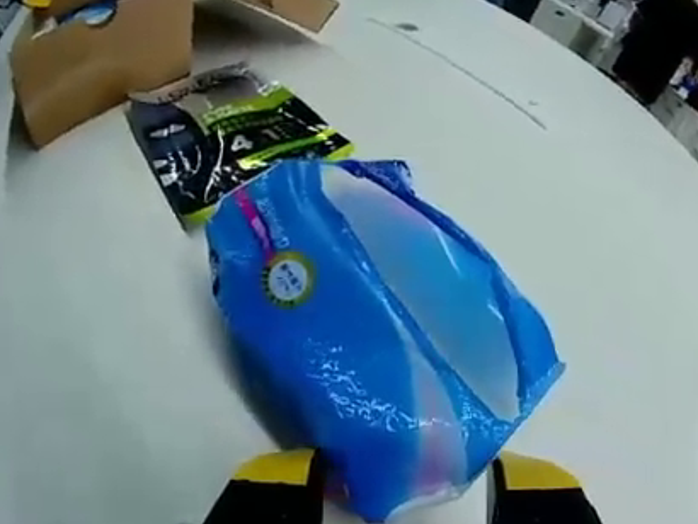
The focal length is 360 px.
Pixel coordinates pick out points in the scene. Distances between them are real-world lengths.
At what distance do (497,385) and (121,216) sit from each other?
0.665 feet

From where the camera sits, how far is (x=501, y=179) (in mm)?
252

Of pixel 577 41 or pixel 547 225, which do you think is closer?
pixel 547 225

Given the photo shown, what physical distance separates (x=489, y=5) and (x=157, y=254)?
40.26 inches

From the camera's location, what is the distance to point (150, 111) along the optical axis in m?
0.228

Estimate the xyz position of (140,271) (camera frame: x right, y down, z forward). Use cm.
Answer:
(-10.6, 0.3, 16.0)

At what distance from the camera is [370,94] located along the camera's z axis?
0.287 meters

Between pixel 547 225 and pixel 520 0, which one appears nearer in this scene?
pixel 547 225

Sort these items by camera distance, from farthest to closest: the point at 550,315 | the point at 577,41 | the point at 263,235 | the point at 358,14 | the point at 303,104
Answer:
the point at 577,41 → the point at 358,14 → the point at 303,104 → the point at 550,315 → the point at 263,235

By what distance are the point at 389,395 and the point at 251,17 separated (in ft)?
1.543

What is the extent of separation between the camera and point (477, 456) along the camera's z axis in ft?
0.269

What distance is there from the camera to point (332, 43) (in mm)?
347

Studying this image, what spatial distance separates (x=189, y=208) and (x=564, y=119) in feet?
1.370

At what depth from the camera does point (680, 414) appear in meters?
0.157

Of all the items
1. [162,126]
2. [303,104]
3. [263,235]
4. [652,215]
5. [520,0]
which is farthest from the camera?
[520,0]

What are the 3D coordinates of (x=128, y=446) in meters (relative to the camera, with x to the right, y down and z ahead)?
(-0.095, 0.072, 0.115)

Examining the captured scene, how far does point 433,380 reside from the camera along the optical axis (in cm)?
8.8

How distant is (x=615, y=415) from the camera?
6.01 inches

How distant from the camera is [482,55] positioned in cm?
42.8

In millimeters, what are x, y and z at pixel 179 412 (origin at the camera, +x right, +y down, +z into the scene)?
(-72, 60, 128)

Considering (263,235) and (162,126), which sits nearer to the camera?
(263,235)

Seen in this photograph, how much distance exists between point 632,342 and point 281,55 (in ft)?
1.280
